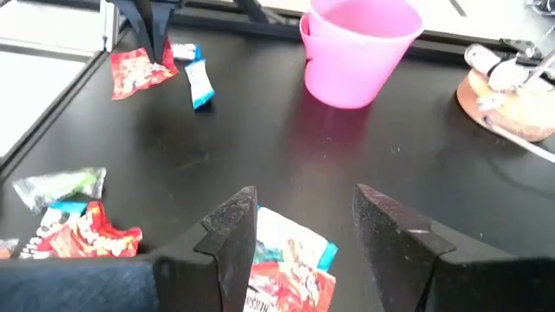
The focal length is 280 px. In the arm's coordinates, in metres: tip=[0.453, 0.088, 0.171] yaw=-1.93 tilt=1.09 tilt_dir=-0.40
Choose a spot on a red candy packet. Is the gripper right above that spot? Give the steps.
Red candy packet: pixel (137, 74)
Where the gripper would land: (273, 300)
Offset right in the picture: about -0.196 m
Offset up in the picture: about 0.286 m
Picture right, in the arm's axes = (cos(yaw), sin(yaw)) = (cos(-1.93), sin(-1.93)) = (-0.352, -0.936)
Picture up, in the arm's axes = (-sin(yaw), cos(yaw)) = (0.936, -0.352)
Move = offset right * picture right + offset up * picture up = -0.196 * (-0.352, -0.936) + 0.286 * (0.936, -0.352) = (0.337, 0.083) m
Goal = tip + move = (0.453, 0.088) + (0.337, 0.083) = (0.790, 0.171) m
Length of the move = sqrt(0.337^2 + 0.083^2) = 0.347 m
Lined up (within 0.02 m)? 0.347 >= 0.02, so no
